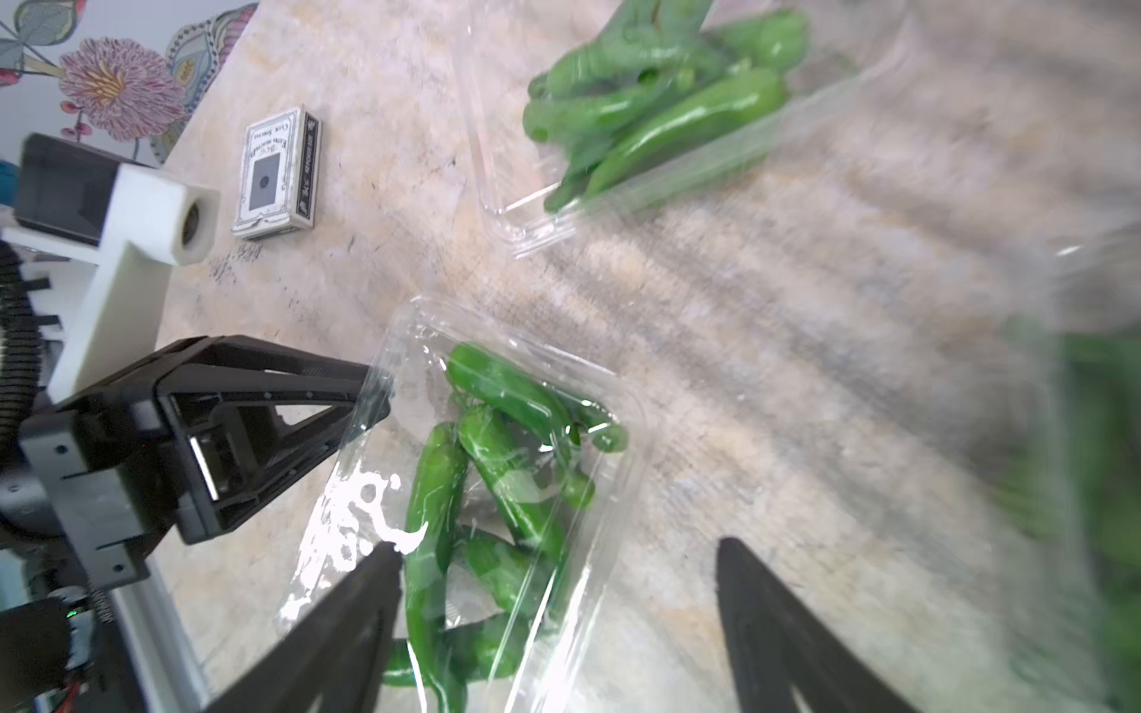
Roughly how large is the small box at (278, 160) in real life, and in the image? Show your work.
Real size ≈ 9.1 cm
Opposite edges: (272, 234), (282, 114)
Size in the image = √((282 - 272)² + (234 - 114)²) = 120 px
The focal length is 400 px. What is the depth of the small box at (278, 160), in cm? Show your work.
Depth = focal length × real size / size in the image = 400 × 9.1 / 120 = 30.3 cm
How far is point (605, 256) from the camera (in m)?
0.224
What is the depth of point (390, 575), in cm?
9.1
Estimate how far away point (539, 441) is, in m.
0.185
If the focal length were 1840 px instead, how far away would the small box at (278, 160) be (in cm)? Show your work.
Depth = focal length × real size / size in the image = 1840 × 9.1 / 120 = 139.5 cm
